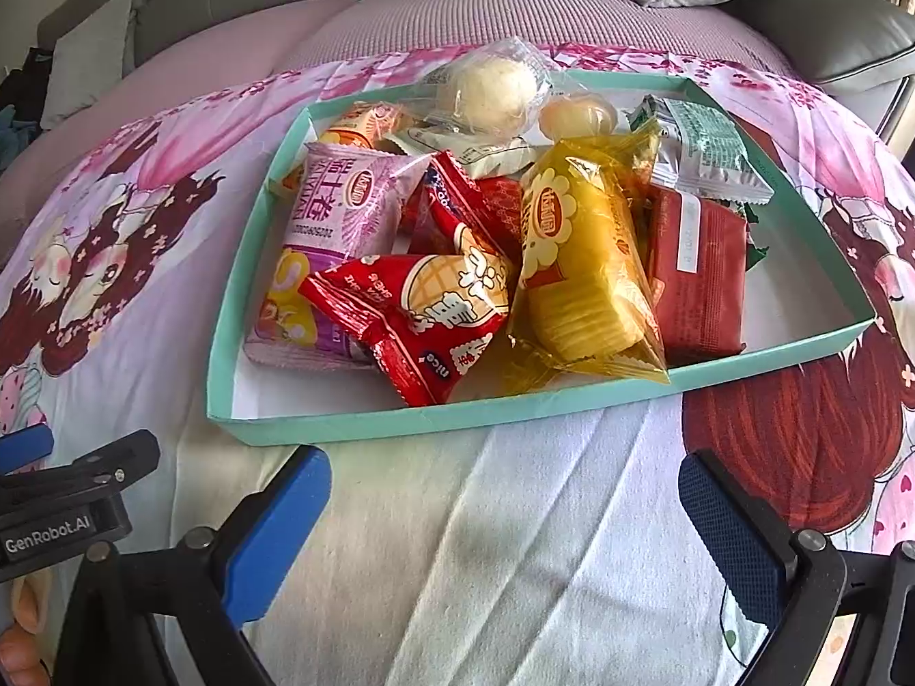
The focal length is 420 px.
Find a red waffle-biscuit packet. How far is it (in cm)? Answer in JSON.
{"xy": [427, 315], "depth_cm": 13.5}
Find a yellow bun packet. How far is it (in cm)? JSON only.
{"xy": [582, 311], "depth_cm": 12.5}
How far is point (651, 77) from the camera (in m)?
0.261
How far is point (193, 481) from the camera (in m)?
0.139
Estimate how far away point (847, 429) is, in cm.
14.3
